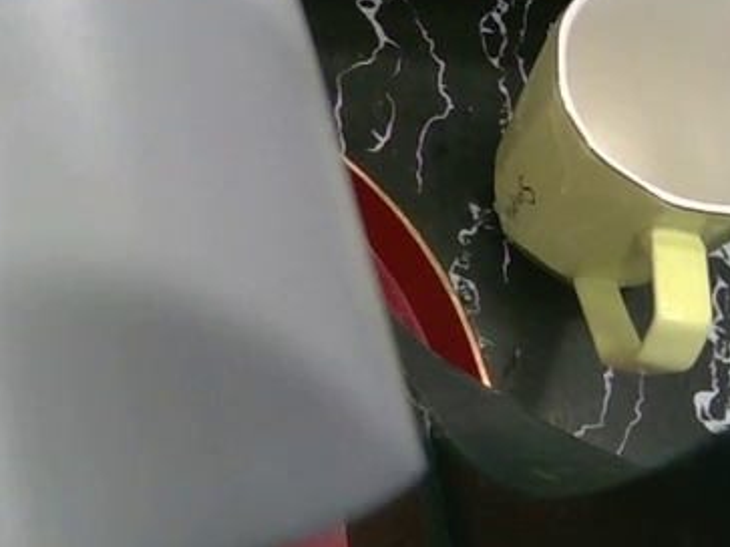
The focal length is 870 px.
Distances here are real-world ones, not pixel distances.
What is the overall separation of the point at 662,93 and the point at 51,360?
0.263 m

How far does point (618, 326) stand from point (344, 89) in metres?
0.149

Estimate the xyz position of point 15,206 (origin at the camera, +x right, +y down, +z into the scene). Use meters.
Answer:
(-0.031, -0.006, 0.074)

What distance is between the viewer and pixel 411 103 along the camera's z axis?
36.9cm

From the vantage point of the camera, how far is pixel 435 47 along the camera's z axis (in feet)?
1.239

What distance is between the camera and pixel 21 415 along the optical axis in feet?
0.234

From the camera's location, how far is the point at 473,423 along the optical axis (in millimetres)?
91

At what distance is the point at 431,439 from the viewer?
0.285ft

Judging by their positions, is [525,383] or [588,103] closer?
[588,103]

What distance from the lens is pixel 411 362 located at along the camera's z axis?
0.361ft

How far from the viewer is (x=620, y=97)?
30.0 cm

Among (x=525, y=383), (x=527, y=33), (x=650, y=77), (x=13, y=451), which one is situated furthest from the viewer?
(x=527, y=33)

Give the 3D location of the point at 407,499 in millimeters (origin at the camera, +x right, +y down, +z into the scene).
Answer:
(4, 21, 83)

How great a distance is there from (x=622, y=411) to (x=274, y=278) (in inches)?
11.00

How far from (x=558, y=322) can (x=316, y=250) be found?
269mm

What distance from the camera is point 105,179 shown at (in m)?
0.077

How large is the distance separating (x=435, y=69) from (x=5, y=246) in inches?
12.56

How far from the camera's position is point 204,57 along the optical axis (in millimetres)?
85

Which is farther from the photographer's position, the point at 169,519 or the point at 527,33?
the point at 527,33

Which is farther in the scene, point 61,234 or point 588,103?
point 588,103

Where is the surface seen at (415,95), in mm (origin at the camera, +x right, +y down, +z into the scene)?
(20, -75, 370)

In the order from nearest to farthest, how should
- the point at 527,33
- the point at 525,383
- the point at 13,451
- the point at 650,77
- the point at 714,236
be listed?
the point at 13,451 → the point at 714,236 → the point at 650,77 → the point at 525,383 → the point at 527,33

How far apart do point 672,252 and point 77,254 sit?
20.8 centimetres
